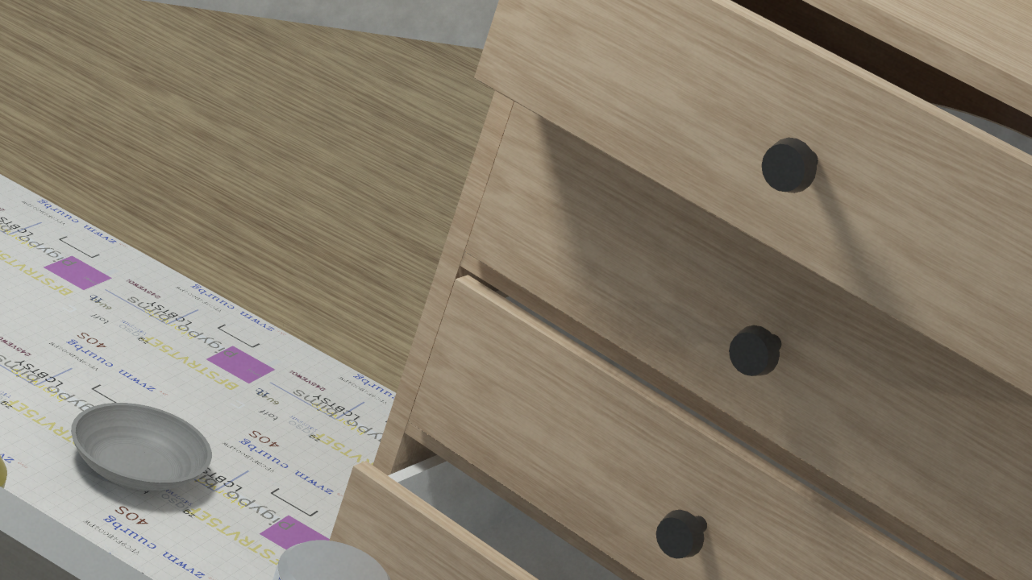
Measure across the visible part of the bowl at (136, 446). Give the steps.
True size ~ 9.3 cm
Endpoints: (71, 433), (210, 461)
Size in pixels = sqrt((210 - 71)**2 + (461 - 433)**2) = 142 px
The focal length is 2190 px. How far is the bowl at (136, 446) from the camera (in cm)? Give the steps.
Depth = focal length * true size / size in pixels = 2190 * 9.3 / 142 = 143.4 cm
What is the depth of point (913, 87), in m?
1.31
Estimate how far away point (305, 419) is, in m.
1.59
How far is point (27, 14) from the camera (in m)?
3.85
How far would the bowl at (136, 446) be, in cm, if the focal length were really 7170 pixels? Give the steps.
Depth = focal length * true size / size in pixels = 7170 * 9.3 / 142 = 469.6 cm
